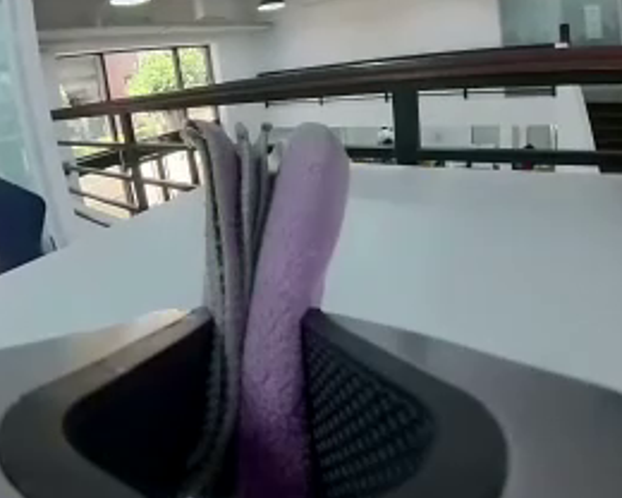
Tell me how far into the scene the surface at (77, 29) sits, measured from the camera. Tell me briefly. Maybe 3.81 meters.
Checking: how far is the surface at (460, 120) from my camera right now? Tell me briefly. The surface at (460, 120) sits about 5.42 meters away.
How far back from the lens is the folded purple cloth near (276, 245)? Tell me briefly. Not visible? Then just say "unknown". Roughly 0.11 meters.
